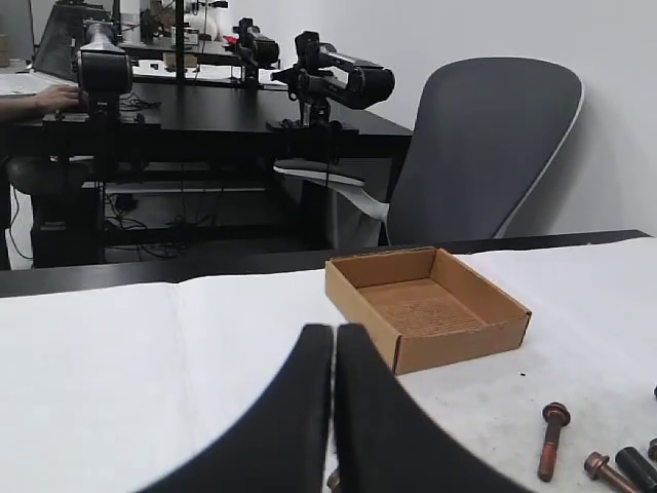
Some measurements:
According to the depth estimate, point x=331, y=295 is 54.2 centimetres from the camera.
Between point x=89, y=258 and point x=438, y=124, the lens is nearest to point x=438, y=124.
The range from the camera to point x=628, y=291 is 65.0 centimetres.
